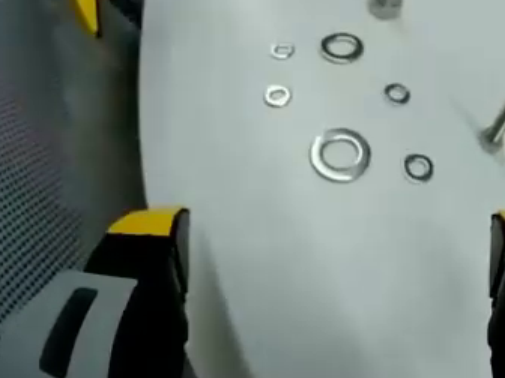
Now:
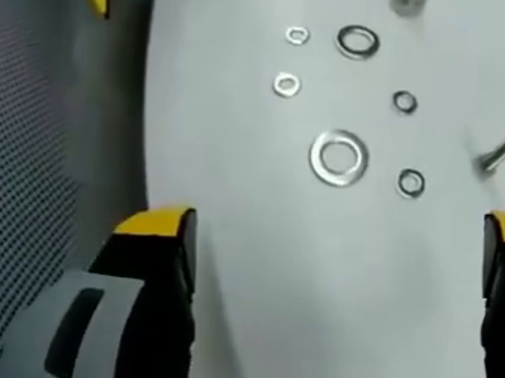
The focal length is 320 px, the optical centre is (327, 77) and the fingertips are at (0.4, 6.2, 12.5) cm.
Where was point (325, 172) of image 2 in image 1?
[328, 170]
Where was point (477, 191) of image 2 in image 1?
[487, 163]
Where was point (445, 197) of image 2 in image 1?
[455, 177]
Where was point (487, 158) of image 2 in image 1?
[491, 130]
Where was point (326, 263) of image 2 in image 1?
[342, 260]
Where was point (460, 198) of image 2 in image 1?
[471, 175]
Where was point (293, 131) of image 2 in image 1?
[289, 137]
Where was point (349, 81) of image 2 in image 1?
[338, 84]
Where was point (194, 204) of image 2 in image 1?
[187, 205]
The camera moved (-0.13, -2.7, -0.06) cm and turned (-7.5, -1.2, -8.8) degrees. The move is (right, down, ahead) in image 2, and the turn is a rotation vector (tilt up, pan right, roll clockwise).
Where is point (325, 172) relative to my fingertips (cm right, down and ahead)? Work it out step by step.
Match in image 1: (328, 170)
Lens distortion: small
Corrected for the turn = (328, 170) rotated by (7.5, 1.2, 8.8) degrees = (324, 126)
Disparity in y = 126 − 172 = -46 px
Pixels from centre = 126 − 77 = 49 px
Depth = (focal length × move down − pixels from centre × move ahead) ÷ disparity = (320 × (-2.7) − 49 × (-0.06)) ÷ (-46) = (-864 − (-2.94)) ÷ (-46) = -861.06 ÷ (-46) = 18.7 cm
Right of the camera = (x − centre x) × depth ÷ focal length = (325 − 327) × 18.7 ÷ 320 = -0.1 cm
Down from the camera = (y − centre y) × depth ÷ focal length = (172 − 77) × 18.7 ÷ 320 = 5.6 cm
From the fingertips = (right, down, depth) − fingertips = (-0.1, 5.6, 18.7) − (0.4, 6.2, 12.5) = (-0.5, -0.6, 6.2) cm
If I closed now, would that point be between the fingertips? no
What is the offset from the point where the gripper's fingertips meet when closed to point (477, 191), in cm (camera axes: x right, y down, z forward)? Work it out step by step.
Match in image 1: (487, 163)
Lens distortion: large, but it has little effect on this depth
Corrected for the turn = (487, 163) rotated by (7.5, 1.2, 8.8) degrees = (479, 143)
Disparity in y = 143 − 191 = -48 px
Pixels from centre = 143 − 77 = 66 px
Depth = (focal length × move down − pixels from centre × move ahead) ÷ disparity = (320 × (-2.7) − 66 × (-0.06)) ÷ (-48) = (-864 − (-3.96)) ÷ (-48) = -860.04 ÷ (-48) = 17.9 cm
Right of the camera ≈ 9.6 cm
Down from the camera ≈ 7.3 cm
From the fingertips = (right, down, depth) − fingertips = (9.6, 7.3, 17.9) − (0.4, 6.2, 12.5) = (9.2, 1.1, 5.4) cm
If I closed now, would that point be between the fingertips? no
